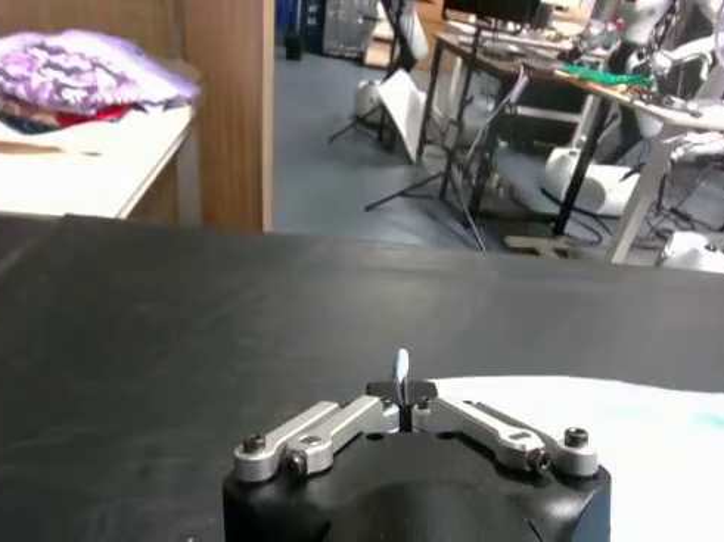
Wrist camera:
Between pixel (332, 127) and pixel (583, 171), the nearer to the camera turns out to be pixel (583, 171).
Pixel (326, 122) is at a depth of 355 centimetres.
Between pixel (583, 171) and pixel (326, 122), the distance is 195 centimetres.
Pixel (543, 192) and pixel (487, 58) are 108 centimetres apart.
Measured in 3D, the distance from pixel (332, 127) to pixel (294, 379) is 334 centimetres.
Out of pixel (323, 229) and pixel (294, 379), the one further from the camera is pixel (323, 229).
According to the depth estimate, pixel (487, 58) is 214 centimetres from the camera.
